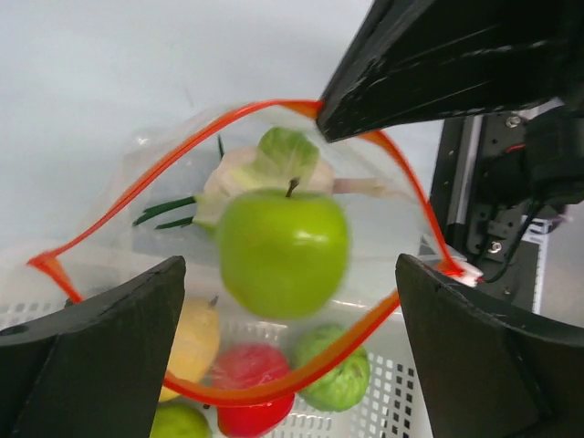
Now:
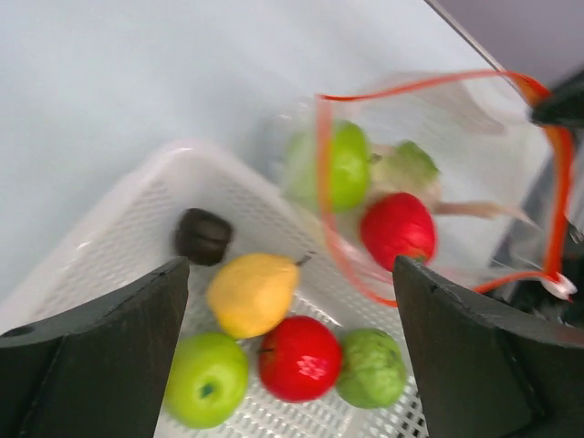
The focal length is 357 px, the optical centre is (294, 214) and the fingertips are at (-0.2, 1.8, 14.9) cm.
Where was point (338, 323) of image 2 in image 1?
[283, 325]
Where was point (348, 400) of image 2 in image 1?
[320, 410]
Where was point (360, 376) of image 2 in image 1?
[316, 395]
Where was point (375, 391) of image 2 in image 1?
[338, 402]
